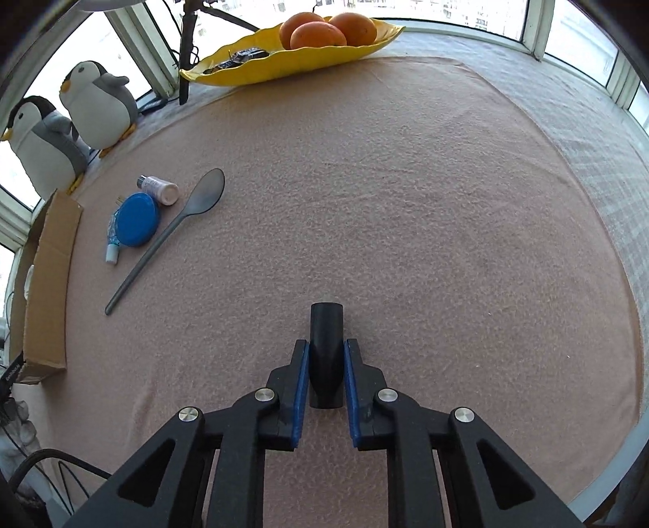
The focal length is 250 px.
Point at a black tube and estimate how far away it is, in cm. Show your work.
Pixel: (327, 349)
Edges: (326, 301), (326, 409)
Span in the image = 409 - 301 = 108 px
True span ~ 5.3 cm
Depth = focal length * true span / span in the image = 250 * 5.3 / 108 = 12.3 cm
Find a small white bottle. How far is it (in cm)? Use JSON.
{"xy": [160, 190], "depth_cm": 16.8}
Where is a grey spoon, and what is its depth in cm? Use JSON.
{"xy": [204, 192], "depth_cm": 17.6}
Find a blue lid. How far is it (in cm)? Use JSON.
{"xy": [136, 219], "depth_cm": 16.6}
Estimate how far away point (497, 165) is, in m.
0.151
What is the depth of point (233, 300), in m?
0.145
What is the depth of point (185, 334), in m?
0.143
